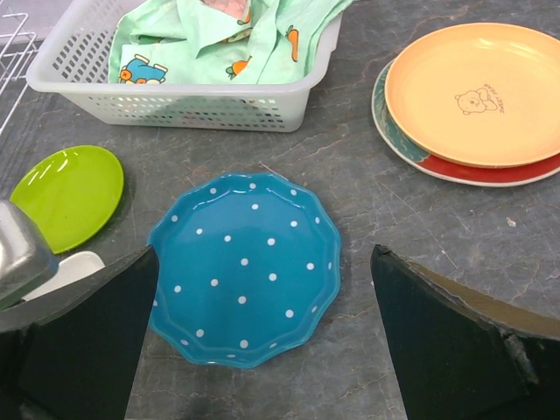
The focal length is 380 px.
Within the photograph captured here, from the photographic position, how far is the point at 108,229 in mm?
427

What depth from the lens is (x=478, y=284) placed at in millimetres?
338

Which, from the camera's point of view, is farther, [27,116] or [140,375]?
[27,116]

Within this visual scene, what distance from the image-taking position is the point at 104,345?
99 mm

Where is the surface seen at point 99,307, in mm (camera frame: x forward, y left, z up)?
(96, 47, -25)

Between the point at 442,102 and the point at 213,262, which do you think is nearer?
the point at 213,262

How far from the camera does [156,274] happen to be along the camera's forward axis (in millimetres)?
144

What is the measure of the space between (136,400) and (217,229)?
17.3cm

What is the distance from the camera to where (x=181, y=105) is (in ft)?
1.353

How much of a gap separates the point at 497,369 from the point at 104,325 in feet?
0.299

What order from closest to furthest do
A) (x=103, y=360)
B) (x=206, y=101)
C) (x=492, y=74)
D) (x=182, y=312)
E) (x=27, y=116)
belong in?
(x=103, y=360) < (x=182, y=312) < (x=206, y=101) < (x=492, y=74) < (x=27, y=116)

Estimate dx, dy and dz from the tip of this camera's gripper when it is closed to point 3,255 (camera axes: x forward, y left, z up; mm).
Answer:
(14, 117, -3)

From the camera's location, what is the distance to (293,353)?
332 millimetres

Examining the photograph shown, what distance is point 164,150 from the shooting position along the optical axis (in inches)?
18.63

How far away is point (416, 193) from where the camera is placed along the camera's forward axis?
391 millimetres

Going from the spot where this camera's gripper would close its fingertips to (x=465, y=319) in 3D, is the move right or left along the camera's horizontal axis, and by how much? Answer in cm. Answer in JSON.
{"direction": "right", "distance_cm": 4.6}

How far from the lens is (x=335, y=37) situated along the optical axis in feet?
1.222

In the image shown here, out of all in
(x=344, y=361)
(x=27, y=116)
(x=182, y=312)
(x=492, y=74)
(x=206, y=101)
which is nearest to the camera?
(x=344, y=361)

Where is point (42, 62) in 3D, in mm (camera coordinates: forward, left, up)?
(430, 278, 173)

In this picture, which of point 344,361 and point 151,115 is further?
point 151,115

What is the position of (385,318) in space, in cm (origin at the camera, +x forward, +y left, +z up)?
(13.4, -3.7, -3.8)

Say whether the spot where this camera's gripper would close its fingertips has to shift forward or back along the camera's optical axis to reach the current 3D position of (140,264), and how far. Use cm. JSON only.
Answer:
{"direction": "back", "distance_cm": 2.4}

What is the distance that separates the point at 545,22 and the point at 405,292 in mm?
541

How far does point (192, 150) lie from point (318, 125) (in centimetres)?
15.7

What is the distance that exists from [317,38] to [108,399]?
14.47 inches

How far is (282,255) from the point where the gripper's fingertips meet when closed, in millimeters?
220

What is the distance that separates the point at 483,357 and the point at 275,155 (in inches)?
15.06
